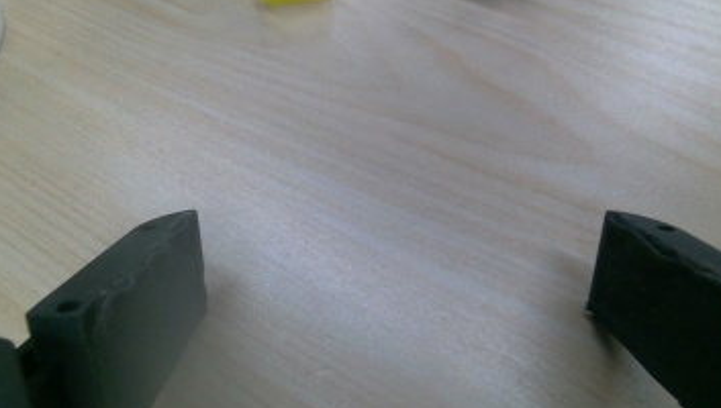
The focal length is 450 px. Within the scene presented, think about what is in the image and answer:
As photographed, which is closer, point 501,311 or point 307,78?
point 501,311

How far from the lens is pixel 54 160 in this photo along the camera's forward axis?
11.8 centimetres

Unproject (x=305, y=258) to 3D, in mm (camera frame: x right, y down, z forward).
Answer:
(-13, 13, 105)

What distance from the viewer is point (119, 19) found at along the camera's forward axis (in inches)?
5.65

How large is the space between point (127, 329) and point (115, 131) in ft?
0.256

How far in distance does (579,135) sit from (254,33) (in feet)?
0.333

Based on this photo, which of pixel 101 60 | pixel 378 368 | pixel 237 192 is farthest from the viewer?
pixel 101 60

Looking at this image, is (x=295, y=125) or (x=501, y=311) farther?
(x=295, y=125)

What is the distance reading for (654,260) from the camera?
0.070 m

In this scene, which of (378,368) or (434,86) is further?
(434,86)

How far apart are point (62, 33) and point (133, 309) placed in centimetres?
12.1

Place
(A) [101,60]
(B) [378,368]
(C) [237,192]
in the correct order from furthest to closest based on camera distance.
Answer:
(A) [101,60], (C) [237,192], (B) [378,368]

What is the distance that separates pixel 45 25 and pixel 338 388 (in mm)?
146

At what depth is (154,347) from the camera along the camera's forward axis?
71mm

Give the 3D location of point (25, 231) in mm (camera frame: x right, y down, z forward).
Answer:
(-82, 7, 108)

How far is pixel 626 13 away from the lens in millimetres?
144

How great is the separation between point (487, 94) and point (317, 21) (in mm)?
59

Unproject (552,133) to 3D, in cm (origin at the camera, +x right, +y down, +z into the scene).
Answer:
(5.3, -1.9, 12.1)

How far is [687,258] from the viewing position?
0.065 meters

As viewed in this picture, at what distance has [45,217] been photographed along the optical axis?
0.361 feet

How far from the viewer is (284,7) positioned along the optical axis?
0.146m

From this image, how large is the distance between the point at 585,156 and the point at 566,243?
27 millimetres

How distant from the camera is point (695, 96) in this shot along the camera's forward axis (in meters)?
0.128
